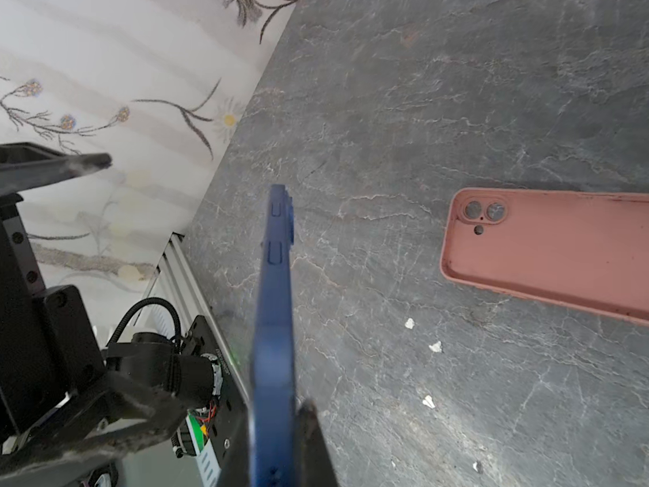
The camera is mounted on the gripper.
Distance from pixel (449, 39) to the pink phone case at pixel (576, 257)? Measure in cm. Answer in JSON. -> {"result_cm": 23.3}
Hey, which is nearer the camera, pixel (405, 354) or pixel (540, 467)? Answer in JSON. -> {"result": "pixel (540, 467)"}
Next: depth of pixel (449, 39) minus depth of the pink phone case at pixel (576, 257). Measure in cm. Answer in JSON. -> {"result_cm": 10.9}
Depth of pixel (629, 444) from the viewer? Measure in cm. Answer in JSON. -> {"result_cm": 25.8}
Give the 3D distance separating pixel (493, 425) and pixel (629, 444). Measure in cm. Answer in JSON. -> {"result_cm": 7.5}
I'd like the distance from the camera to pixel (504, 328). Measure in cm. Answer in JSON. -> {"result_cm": 31.4}
